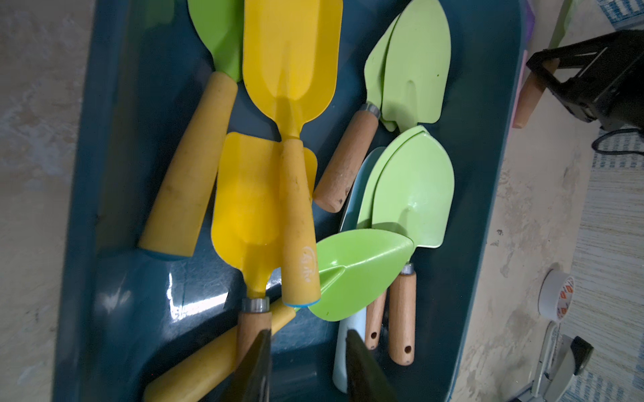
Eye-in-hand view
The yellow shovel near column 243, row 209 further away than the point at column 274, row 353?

no

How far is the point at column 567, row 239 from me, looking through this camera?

Somewhere near 46.9 centimetres.

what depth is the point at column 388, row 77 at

18.0 centimetres or so.

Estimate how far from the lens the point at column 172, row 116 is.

I'd estimate 13.3 centimetres.

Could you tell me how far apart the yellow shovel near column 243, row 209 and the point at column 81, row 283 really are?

I'd say 8.4 centimetres.

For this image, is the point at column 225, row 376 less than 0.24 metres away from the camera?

yes

